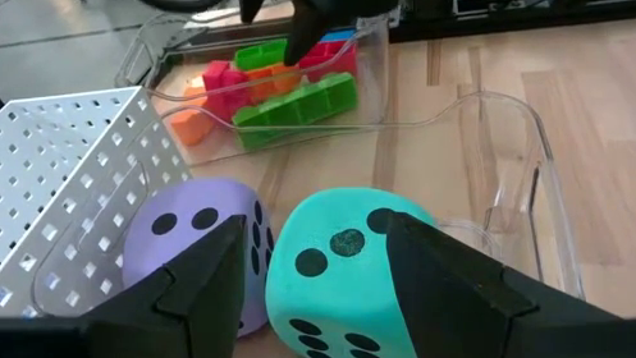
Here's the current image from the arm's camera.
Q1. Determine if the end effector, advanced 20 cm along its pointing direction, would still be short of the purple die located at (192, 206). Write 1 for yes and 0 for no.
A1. 0

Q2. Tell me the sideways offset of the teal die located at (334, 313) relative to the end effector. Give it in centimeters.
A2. My estimate is 1.4 cm to the right.

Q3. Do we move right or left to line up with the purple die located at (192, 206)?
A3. Left, that's it.

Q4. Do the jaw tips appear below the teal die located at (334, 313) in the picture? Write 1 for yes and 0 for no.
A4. 0.

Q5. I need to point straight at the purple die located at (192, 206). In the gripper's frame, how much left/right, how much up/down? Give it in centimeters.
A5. You'd move 6.7 cm to the left and 6.3 cm down.

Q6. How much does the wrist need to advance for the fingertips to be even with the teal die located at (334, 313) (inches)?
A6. About 2.2 in along the axis.

